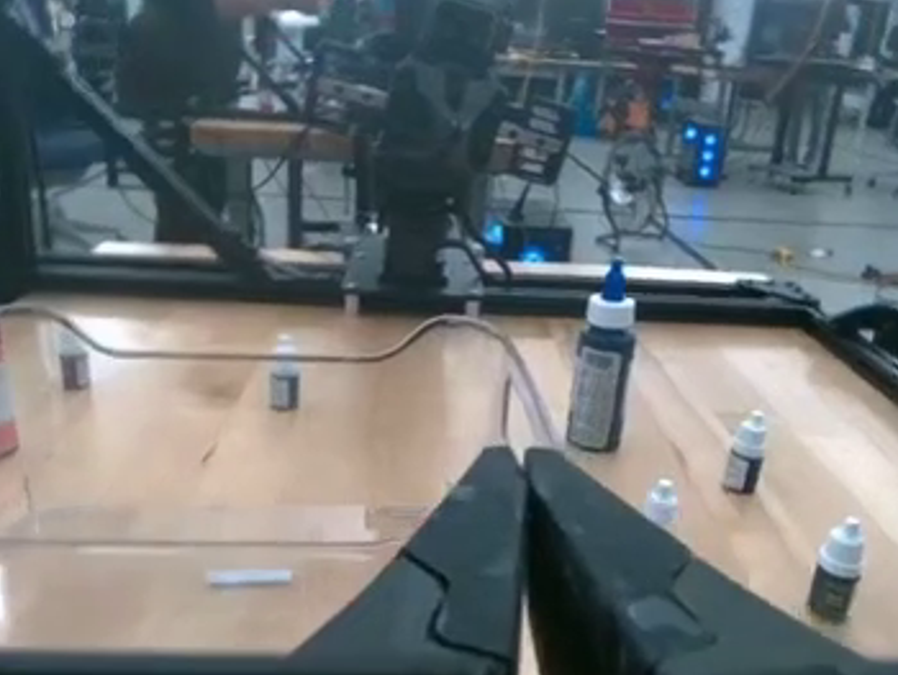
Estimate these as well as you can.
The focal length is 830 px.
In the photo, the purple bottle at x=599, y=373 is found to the right of the gripper.
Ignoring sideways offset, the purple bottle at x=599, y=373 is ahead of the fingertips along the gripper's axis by 36.9 cm.
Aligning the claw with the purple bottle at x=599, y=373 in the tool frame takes 8.4 cm to the right and 12.4 cm down.
